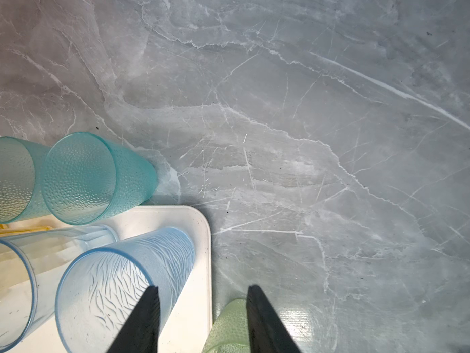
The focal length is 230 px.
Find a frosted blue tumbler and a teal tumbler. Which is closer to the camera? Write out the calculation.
Frosted blue tumbler: pixel (110, 182), depth ≈ 19.9 cm
Teal tumbler: pixel (20, 154), depth ≈ 22.2 cm
Compare the depths: 19.9 < 22.2
Closer to the camera: frosted blue tumbler
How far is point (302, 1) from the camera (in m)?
0.292
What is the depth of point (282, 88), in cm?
28.9
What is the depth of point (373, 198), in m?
0.262
